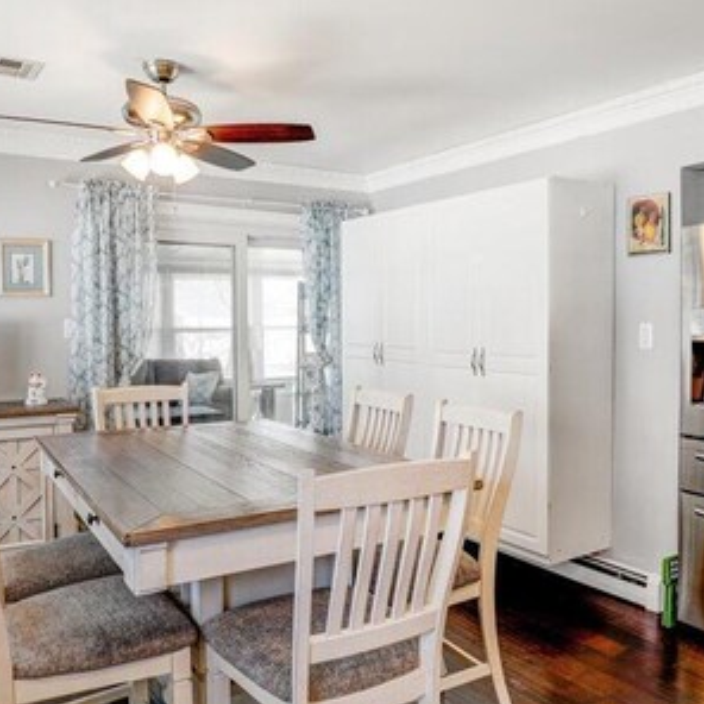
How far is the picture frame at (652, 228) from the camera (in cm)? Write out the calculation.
Endpoints: (650, 194), (650, 255)
Real span: about 29.5 cm
Apparent span = 255 - 194 = 61 px
Focal length: about 740 px
Depth = focal length * real span / apparent span = 740 * 29.5 / 61 = 357.9 cm
